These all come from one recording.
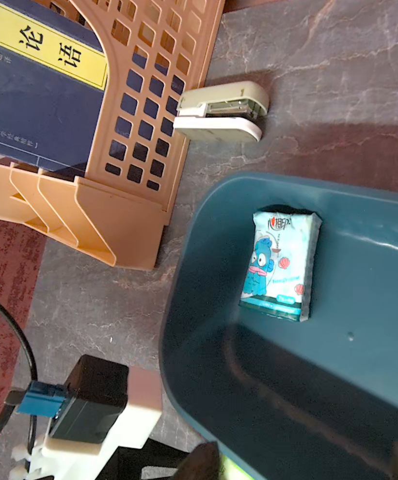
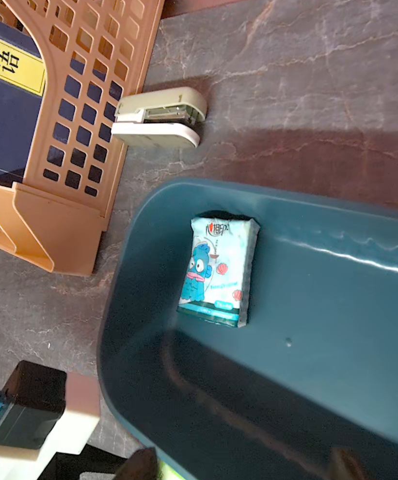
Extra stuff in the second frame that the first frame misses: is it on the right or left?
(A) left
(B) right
(B)
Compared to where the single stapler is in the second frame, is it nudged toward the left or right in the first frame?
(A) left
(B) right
(B)
